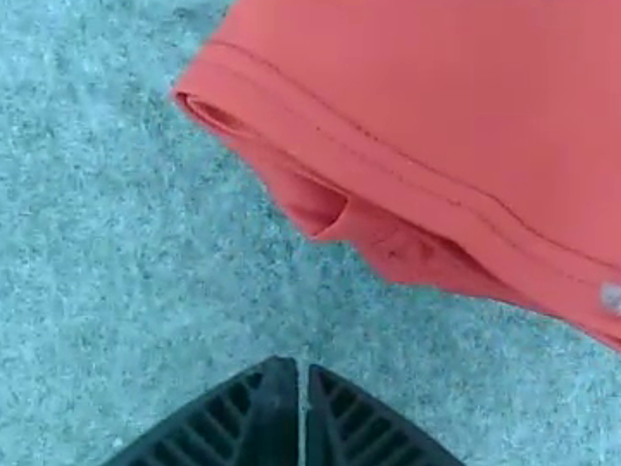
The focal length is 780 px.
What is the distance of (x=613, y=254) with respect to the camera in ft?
0.593

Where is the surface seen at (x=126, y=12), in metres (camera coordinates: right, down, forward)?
(-0.059, -0.071, 0.257)

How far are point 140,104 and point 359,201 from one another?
103mm

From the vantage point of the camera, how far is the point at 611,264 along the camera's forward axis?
180mm

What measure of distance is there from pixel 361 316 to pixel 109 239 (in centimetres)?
8.6

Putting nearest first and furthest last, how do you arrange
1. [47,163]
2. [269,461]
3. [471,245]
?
[269,461] < [471,245] < [47,163]

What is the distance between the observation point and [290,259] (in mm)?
259

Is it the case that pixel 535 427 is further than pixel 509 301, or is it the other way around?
pixel 535 427

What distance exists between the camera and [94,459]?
25.0cm

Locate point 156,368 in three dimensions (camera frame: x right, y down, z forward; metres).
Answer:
(-0.050, 0.044, 0.253)

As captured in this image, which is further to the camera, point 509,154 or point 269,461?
point 509,154

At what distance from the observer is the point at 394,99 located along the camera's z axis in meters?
0.191

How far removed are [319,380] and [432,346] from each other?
0.140 meters

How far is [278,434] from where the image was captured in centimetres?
12.3

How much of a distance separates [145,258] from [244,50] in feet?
0.299

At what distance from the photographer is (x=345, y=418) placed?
0.119m

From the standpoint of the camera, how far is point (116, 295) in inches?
9.96
